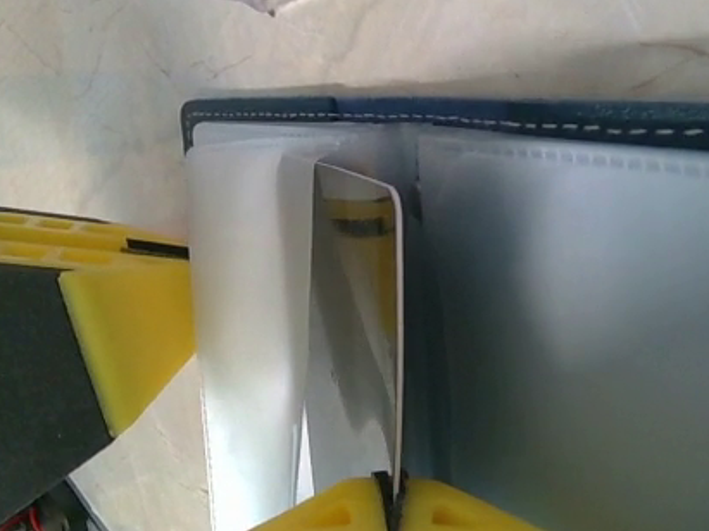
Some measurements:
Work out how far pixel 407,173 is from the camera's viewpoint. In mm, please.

about 104mm

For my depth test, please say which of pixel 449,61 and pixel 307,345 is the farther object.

pixel 307,345

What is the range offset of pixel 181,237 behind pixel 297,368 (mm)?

about 59mm

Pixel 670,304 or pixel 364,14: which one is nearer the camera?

pixel 670,304

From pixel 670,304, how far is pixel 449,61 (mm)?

about 49mm

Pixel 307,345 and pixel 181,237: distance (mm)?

about 77mm

